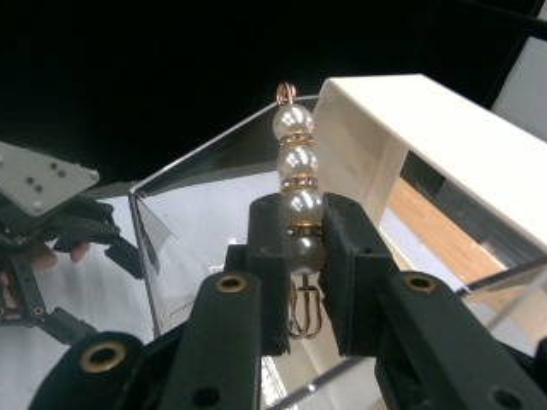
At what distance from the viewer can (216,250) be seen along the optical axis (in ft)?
0.80

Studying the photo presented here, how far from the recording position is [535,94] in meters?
1.45

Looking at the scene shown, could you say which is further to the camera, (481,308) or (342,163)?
(342,163)

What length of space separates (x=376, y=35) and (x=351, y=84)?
3.476ft

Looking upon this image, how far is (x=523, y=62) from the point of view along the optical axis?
1453 mm

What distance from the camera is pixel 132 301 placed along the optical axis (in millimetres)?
365

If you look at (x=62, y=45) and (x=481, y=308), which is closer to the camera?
(x=481, y=308)

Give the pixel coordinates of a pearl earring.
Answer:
(294, 183)

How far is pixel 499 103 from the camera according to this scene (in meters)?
1.57

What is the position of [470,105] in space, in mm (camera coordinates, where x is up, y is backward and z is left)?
(50, -186, -99)

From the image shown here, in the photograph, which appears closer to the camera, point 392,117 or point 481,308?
point 481,308

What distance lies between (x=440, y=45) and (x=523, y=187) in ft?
4.33

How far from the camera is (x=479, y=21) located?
1032 mm

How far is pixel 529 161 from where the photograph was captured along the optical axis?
0.14 m

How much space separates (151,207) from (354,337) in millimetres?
143

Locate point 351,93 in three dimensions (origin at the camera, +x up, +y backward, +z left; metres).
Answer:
(0.055, -0.182, -0.038)

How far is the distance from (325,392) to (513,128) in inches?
5.84

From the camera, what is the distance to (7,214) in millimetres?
242
